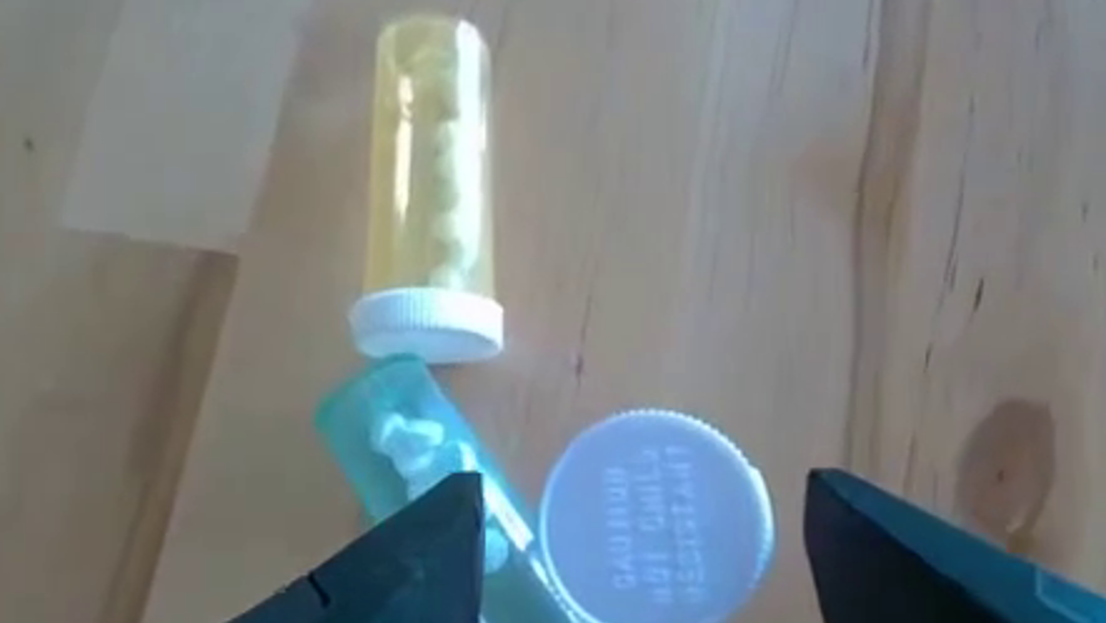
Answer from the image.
(1) If you measured the white cap near 441,324 with a tape, what would you get along its longest side, in cm?
Solution: 3 cm
(2) What's the range from the camera to the white cap near 441,324, in cm?
Solution: 14 cm
